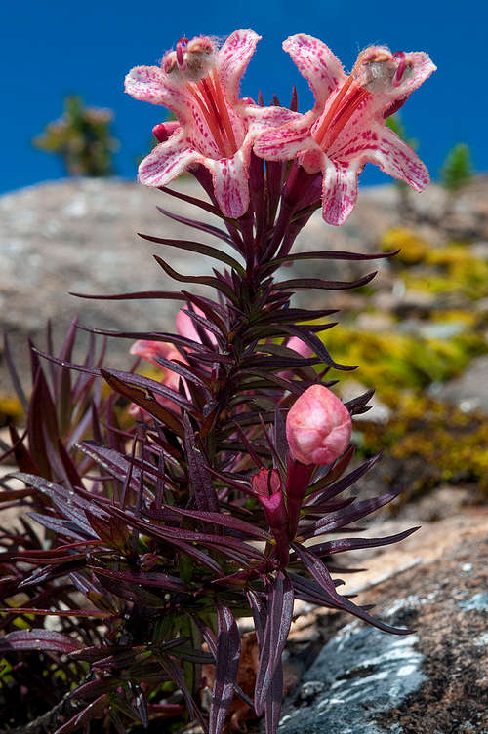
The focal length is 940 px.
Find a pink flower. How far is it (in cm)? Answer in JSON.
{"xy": [349, 121], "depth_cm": 26.3}
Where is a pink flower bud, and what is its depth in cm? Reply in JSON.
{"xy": [273, 508], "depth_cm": 25.6}
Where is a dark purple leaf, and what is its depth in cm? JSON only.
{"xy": [273, 636], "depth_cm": 24.8}
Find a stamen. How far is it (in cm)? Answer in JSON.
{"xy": [224, 112], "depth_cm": 26.6}
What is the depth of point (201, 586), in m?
0.282
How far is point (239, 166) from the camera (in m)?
0.245
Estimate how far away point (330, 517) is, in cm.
27.5
